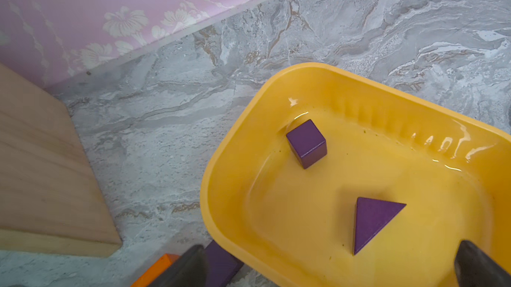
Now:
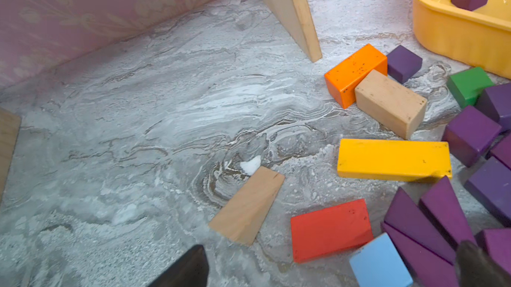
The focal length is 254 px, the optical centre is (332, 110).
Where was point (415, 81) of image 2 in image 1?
out of view
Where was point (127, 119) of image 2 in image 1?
out of view
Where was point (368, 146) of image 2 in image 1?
out of view
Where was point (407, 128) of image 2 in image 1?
out of view
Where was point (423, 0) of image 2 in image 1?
[212, 229]
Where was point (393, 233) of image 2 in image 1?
out of view
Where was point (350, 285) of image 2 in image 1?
out of view
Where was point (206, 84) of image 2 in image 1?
out of view
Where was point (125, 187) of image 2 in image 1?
out of view
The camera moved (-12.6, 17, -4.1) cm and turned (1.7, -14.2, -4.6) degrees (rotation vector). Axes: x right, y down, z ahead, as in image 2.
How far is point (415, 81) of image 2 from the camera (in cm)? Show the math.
Match in image 1: out of view, so can't triangulate
Depth ≈ 26.3 cm
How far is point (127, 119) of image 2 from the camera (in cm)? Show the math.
Match in image 1: out of view, so can't triangulate
Depth ≈ 31.4 cm
